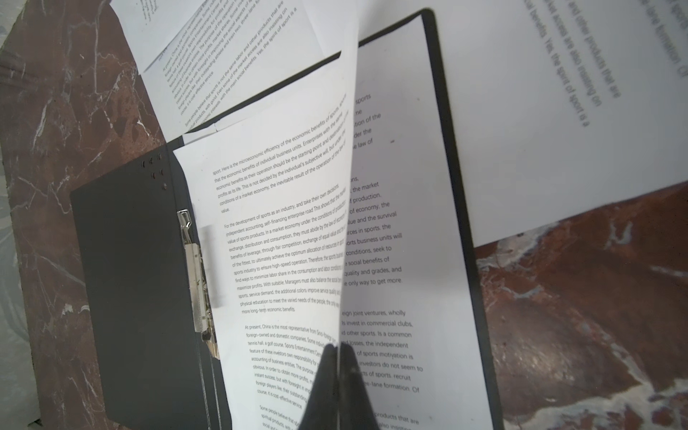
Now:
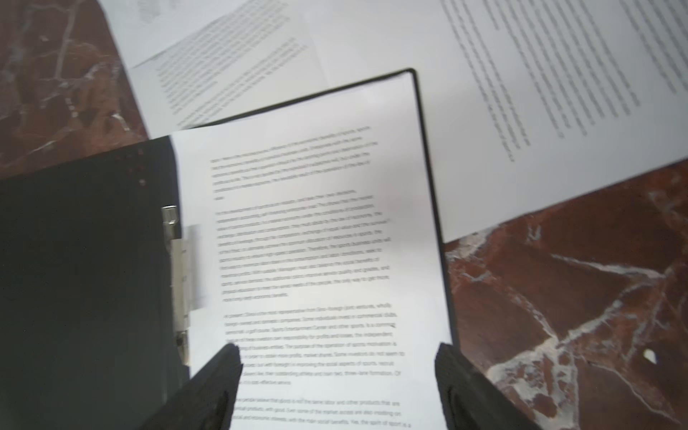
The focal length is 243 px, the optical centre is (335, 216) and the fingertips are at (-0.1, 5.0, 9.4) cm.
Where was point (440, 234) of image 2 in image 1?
[468, 238]
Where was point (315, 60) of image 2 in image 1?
[307, 24]
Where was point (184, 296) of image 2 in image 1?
[200, 299]
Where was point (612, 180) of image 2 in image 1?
out of view
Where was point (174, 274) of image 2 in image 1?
[190, 277]
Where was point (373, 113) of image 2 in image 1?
[377, 80]
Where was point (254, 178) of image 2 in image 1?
[253, 186]
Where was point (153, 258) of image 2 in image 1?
[178, 260]
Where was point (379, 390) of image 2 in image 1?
[395, 404]
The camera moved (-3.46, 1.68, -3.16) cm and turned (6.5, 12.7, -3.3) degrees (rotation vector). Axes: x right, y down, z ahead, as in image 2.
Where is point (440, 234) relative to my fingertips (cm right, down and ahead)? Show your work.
Match in image 1: (468, 238)
Lens distortion: small
Without the rotation = (468, 238) rotated by (-6.5, -12.7, 3.3) degrees = (404, 269)
Parallax in x = 404 − 440 = -36 px
Pixels from centre = 404 − 335 = 69 px
Depth = (focal length × move right − pixels from centre × move ahead) ÷ parallax = (243 × (-3.46) − 69 × (-3.16)) ÷ (-36) = (-840.78 − (-218.04)) ÷ (-36) = -622.74 ÷ (-36) = 17.3 cm
Right of the camera = (x − centre x) × depth ÷ focal length = (440 − 335) × 17.3 ÷ 243 = 7.5 cm
Down from the camera = (y − centre y) × depth ÷ focal length = (234 − 216) × 17.3 ÷ 243 = 1.3 cm
From the fingertips = (right, down, depth) − fingertips = (7.5, 1.3, 17.3) − (-0.1, 5.0, 9.4) = (7.6, -3.7, 7.9) cm
Between the fingers? no
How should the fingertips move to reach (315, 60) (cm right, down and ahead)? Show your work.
Match in image 1: (307, 24)
Lens distortion: small
Without the rotation = (307, 24) rotated by (-6.5, -12.7, 3.3) degrees = (265, 55)
Parallax in x = 265 − 315 = -50 px
Pixels from centre = 265 − 335 = -70 px
Depth = (focal length × move right − pixels from centre × move ahead) ÷ parallax = (243 × (-3.46) − (-70) × (-3.16)) ÷ (-50) = (-840.78 − 221.2) ÷ (-50) = -1061.98 ÷ (-50) = 21.2 cm
Right of the camera ≈ -1.7 cm
Down from the camera ≈ -12.8 cm
From the fingertips = (right, down, depth) − fingertips = (-1.7, -12.8, 21.2) − (-0.1, 5.0, 9.4) = (-1.6, -17.8, 11.8) cm
Between the fingers? no
